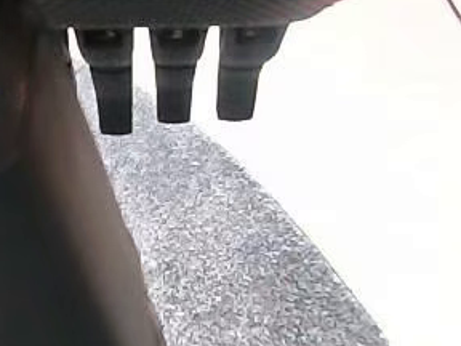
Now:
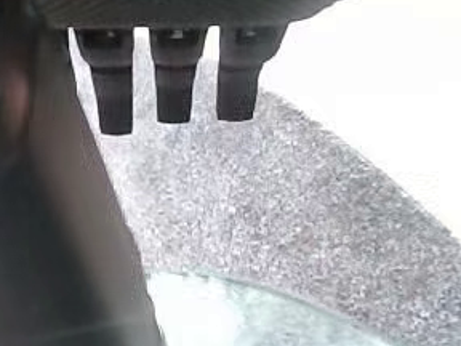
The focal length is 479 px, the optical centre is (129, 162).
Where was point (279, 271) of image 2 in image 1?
[189, 344]
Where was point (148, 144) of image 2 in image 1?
hidden
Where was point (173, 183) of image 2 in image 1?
hidden
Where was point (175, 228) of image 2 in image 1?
hidden
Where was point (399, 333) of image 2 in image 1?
out of view
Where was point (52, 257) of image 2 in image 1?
on the gripper
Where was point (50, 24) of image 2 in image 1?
on the gripper
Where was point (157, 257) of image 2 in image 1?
hidden
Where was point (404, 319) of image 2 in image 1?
out of view
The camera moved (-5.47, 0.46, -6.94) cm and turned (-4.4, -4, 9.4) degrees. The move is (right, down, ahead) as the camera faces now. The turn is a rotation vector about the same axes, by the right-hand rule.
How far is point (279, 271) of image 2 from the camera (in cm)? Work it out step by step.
Match in image 1: (189, 344)
Lens distortion: small
Without the rotation = (189, 344) rotated by (4.4, 4, -9.4) degrees = (247, 291)
Parallax in x = 247 - 279 = -32 px
Pixels from centre = 247 - 129 = 118 px
Depth = (focal length * move right - pixels from centre * move ahead) / parallax = (479 * (-5.47) - 118 * (-6.94)) / (-32) = (-2620.13 - (-818.92)) / (-32) = -1801.21 / (-32) = 56.3 cm
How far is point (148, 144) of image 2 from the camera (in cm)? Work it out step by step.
Match in image 1: hidden, so can't triangulate
Estimated depth ~ 82.4 cm
